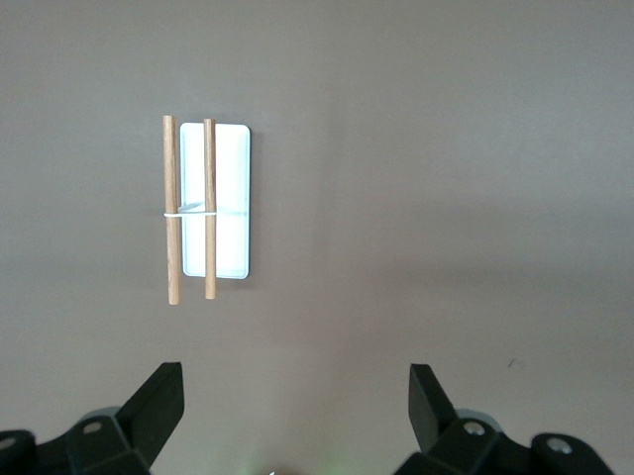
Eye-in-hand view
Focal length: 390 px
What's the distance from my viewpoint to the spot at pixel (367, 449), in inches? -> 26.7 in
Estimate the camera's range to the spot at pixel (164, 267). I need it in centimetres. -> 62.8 cm
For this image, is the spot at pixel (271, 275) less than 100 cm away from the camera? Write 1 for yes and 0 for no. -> 1
